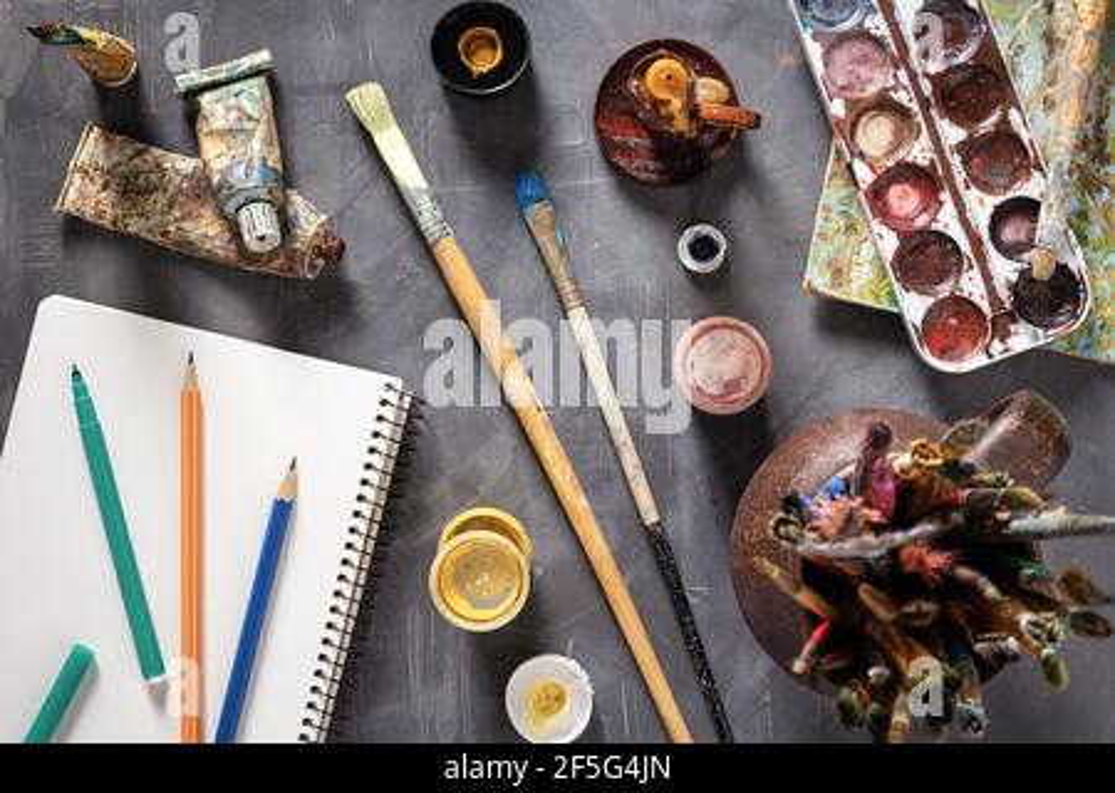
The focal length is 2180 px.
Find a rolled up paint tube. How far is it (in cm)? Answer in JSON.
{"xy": [182, 206], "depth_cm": 84.9}
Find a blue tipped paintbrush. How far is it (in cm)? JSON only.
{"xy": [615, 424], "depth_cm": 84.9}
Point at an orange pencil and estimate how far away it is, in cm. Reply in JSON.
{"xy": [192, 551], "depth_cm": 83.9}
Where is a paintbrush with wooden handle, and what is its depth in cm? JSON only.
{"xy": [516, 390], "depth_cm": 84.8}
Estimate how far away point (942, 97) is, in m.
0.843
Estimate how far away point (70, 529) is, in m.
0.844
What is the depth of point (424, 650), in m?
0.853
